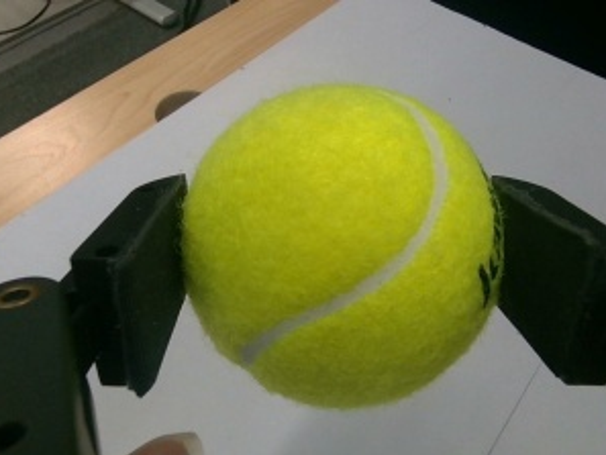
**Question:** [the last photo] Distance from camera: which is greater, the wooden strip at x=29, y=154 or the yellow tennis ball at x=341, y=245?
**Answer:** the wooden strip

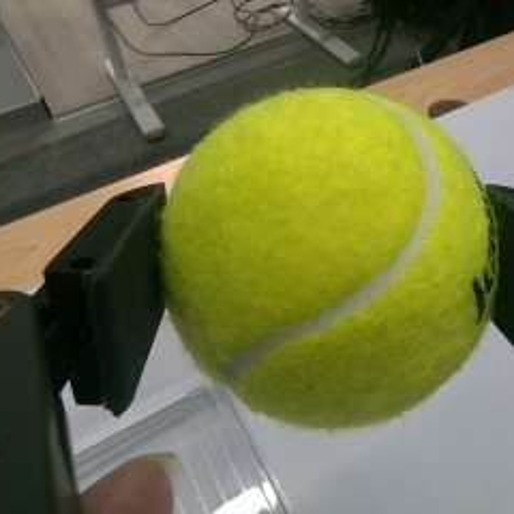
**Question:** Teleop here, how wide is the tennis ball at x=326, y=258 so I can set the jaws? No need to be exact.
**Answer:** 0.07 metres

